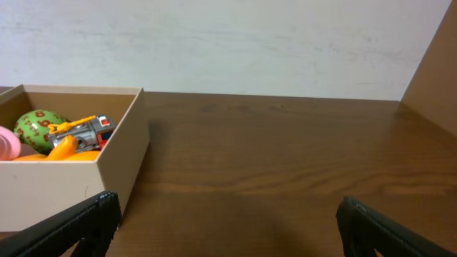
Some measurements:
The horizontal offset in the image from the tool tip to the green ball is 27.8 centimeters to the left.
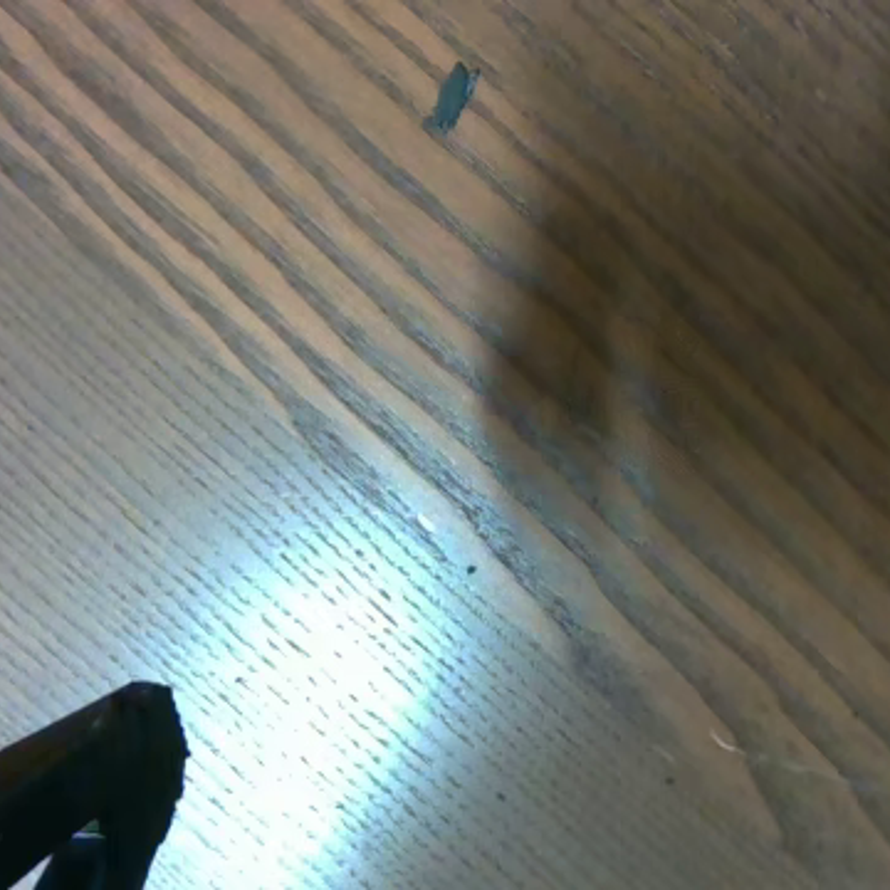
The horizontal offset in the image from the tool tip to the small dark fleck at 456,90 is 1.8 centimeters to the left.
